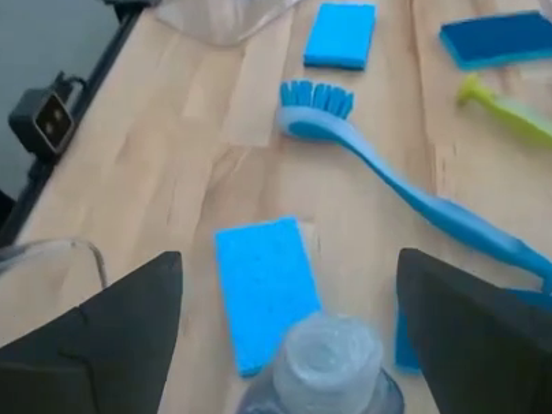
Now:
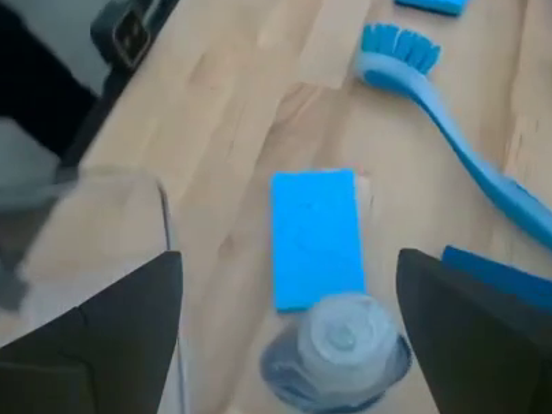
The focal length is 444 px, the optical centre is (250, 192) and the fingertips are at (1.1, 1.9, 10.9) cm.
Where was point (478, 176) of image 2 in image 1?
[414, 202]
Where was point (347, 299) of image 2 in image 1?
[323, 318]
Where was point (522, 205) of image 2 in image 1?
[462, 221]
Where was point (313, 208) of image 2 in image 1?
[262, 259]
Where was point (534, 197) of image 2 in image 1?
[470, 211]
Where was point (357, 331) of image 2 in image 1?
[338, 348]
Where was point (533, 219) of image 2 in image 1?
[475, 232]
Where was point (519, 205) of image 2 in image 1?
[459, 221]
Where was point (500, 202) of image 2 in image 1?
[441, 222]
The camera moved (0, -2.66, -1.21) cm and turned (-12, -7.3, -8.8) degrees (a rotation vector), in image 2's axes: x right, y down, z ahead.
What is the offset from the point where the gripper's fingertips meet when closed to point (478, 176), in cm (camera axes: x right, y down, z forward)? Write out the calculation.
Same point in image 1: (414, 202)
Lens distortion: small
Without the rotation = (414, 202) rotated by (12, 7.3, 8.8) degrees = (488, 138)
Parallax in y = 138 − 176 = -38 px
Pixels from centre = 138 − 192 = -54 px
Depth = (focal length × move down − pixels from centre × move ahead) / parallax = (444 × (-2.66) − (-54) × (-1.21)) / (-38) = (-1181.04 − 65.34) / (-38) = -1246.38 / (-38) = 32.8 cm
Right of the camera ≈ 17.0 cm
Down from the camera ≈ -1.2 cm
Offset = (right, down, depth) − fingertips = (17.0, -1.2, 32.8) − (1.1, 1.9, 10.9) = (15.9, -3.1, 21.9) cm
Between the fingers? no
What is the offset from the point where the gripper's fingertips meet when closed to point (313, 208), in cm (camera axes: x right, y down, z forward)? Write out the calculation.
Same point in image 1: (262, 259)
Lens distortion: small
Without the rotation = (262, 259) rotated by (12, 7.3, 8.8) degrees = (315, 171)
Parallax in y = 171 − 208 = -37 px
Pixels from centre = 171 − 192 = -21 px
Depth = (focal length × move down − pixels from centre × move ahead) / parallax = (444 × (-2.66) − (-21) × (-1.21)) / (-37) = (-1181.04 − 25.41) / (-37) = -1206.45 / (-37) = 32.6 cm
Right of the camera = (x − centre x) × depth / focal length = (313 − 250) × 32.6 / 444 = 4.6 cm
Down from the camera = (y − centre y) × depth / focal length = (208 − 192) × 32.6 / 444 = 1.2 cm
Offset = (right, down, depth) − fingertips = (4.6, 1.2, 32.6) − (1.1, 1.9, 10.9) = (3.5, -0.7, 21.7) cm
Between the fingers? no
